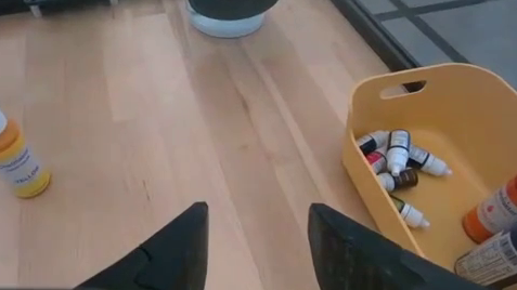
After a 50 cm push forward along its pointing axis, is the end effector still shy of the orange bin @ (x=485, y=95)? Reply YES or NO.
NO
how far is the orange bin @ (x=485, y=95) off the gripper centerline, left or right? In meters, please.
0.226 m to the right
